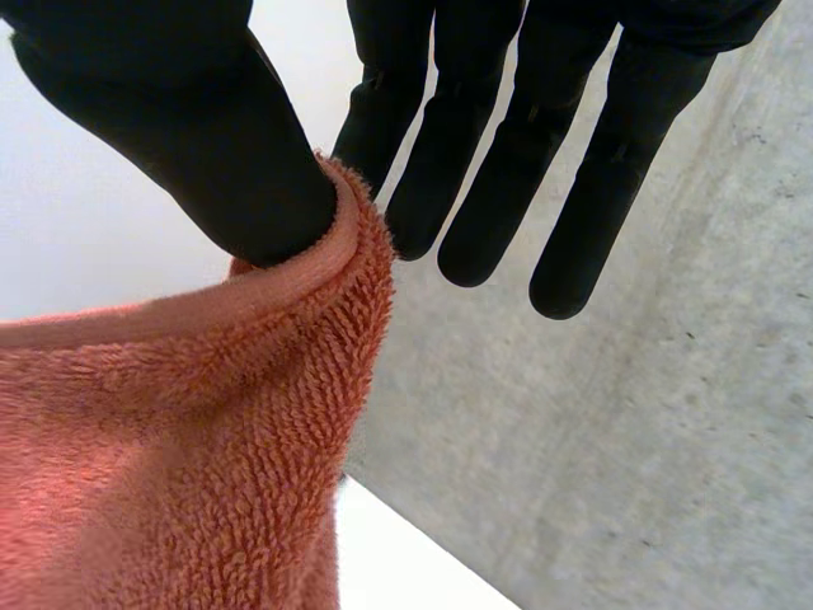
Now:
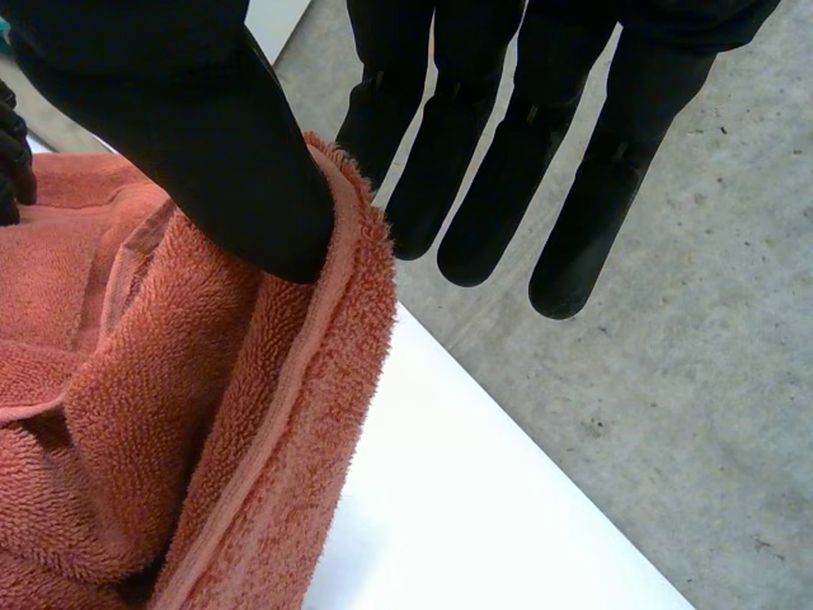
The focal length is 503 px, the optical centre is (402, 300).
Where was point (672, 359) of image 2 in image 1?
[725, 564]
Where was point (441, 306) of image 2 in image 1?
[478, 541]
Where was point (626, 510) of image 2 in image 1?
out of view
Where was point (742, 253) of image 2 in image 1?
[751, 445]
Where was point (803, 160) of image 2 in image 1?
[769, 352]
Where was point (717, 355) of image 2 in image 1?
[769, 554]
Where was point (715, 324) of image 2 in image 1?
[754, 521]
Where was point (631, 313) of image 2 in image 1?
[668, 520]
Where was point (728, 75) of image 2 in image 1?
[676, 288]
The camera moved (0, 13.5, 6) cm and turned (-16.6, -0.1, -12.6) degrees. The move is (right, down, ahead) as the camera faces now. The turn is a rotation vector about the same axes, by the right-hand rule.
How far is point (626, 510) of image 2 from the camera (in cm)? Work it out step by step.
Match in image 1: out of view, so can't triangulate
Depth by eye ≈ 61.5 cm
